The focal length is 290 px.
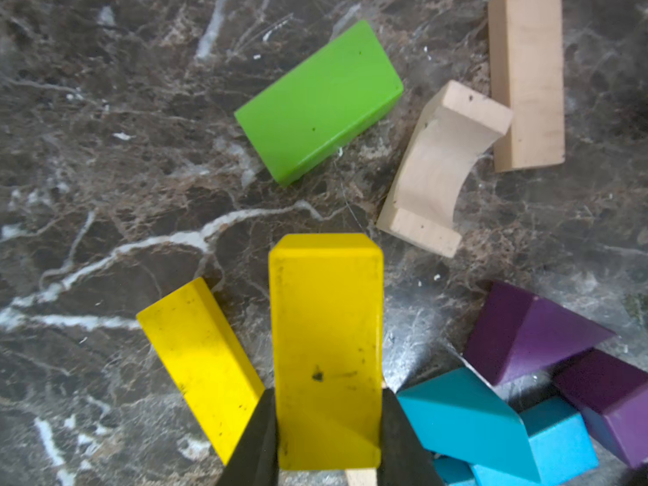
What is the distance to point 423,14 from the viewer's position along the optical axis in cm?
13.7

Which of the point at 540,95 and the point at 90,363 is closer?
the point at 540,95

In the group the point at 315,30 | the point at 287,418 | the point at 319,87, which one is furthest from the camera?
the point at 315,30

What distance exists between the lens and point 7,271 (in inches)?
5.65

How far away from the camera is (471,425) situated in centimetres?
12.5

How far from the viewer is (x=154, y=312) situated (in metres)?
0.132

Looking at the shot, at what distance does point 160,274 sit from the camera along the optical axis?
14.5 centimetres

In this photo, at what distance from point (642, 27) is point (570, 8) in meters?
0.037

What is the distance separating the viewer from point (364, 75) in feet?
0.361

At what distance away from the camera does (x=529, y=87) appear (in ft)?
0.417

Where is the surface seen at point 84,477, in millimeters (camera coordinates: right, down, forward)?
(-125, 115, 155)

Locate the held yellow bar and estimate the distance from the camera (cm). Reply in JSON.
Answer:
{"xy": [326, 305], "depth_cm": 7.2}

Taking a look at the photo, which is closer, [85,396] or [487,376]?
[487,376]

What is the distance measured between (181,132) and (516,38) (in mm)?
156

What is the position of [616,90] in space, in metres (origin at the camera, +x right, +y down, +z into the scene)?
(0.145, -0.070, 0.142)

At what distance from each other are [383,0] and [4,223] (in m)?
0.206

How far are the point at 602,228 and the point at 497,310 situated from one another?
7.2cm

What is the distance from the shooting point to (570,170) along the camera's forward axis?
14.5cm
